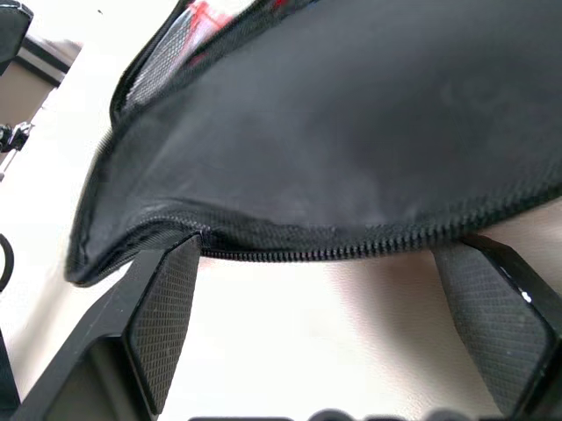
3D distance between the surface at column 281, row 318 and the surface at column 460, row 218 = 3.1 inches
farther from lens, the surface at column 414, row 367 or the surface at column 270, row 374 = The surface at column 270, row 374
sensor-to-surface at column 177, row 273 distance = 3.2 inches
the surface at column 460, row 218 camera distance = 3.4 inches
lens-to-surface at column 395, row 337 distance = 4.3 inches
